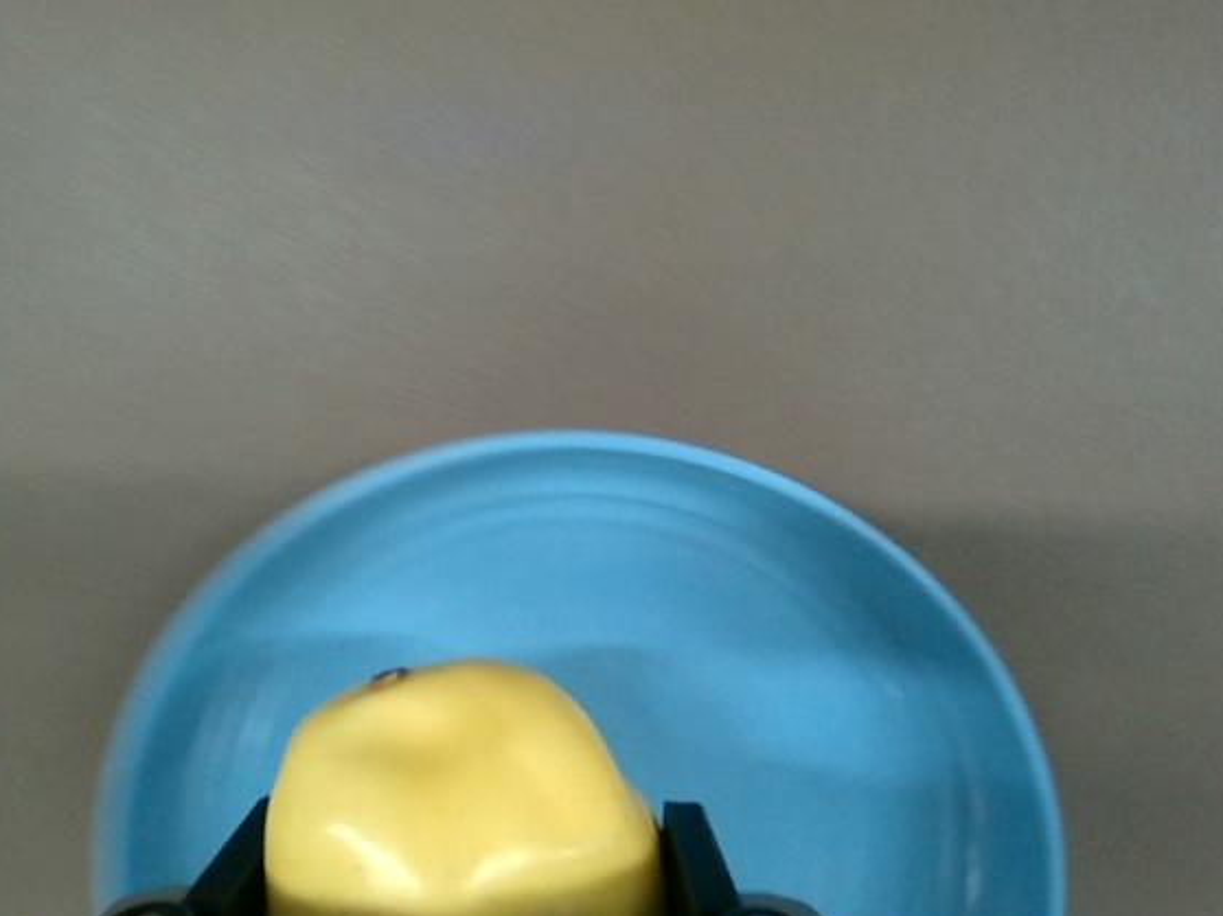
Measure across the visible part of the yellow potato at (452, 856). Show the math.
Real size ≈ 5.9 cm
Endpoints: (266, 856), (658, 856)
Size in pixels = 658 - 266 = 392 px
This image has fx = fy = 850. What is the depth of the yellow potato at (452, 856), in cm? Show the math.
Distance from the camera = focal length · real size / size in pixels = 850 · 5.9 / 392 = 12.8 cm
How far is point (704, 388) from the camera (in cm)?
17.8
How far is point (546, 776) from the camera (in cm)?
12.8
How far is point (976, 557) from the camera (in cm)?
18.1
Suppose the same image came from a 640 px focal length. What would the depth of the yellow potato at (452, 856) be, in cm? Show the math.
Distance from the camera = focal length · real size / size in pixels = 640 · 5.9 / 392 = 9.6 cm
